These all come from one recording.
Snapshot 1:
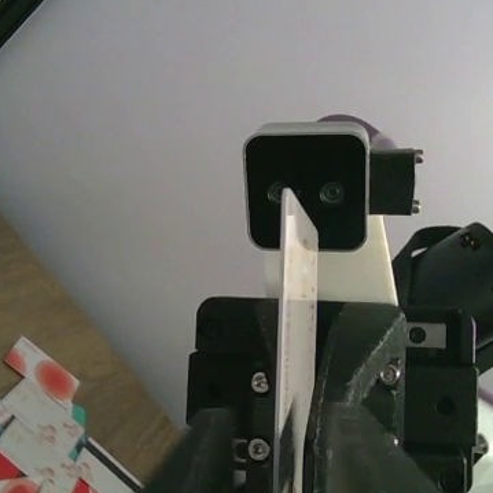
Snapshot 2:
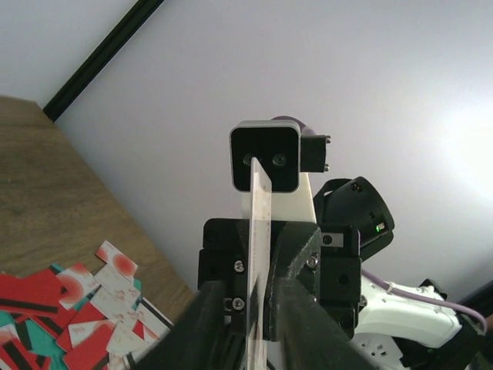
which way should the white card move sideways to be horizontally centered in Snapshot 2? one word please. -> right
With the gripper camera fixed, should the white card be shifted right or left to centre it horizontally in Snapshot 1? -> right
